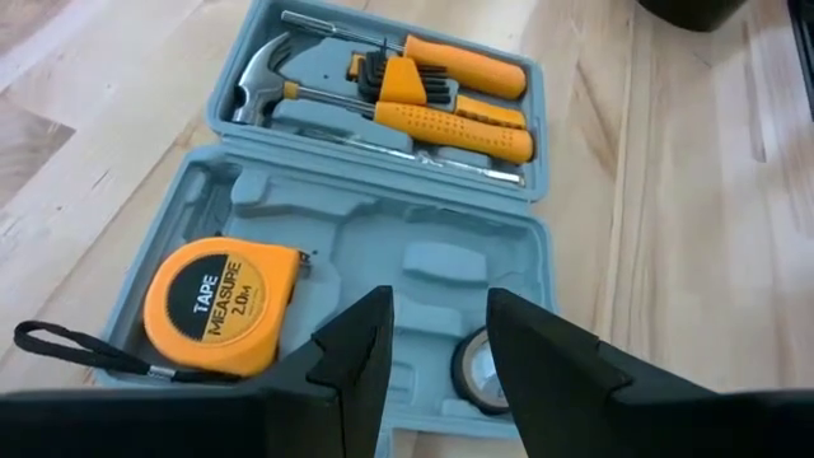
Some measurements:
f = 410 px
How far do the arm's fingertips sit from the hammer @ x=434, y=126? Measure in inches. 6.7 inches
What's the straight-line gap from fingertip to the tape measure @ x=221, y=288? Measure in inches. 4.7 inches
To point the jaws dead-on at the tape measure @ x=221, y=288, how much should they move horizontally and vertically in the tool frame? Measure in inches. left: 3.7 inches and down: 1.2 inches
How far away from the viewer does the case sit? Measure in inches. 9.4 inches
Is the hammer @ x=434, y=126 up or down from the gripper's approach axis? up
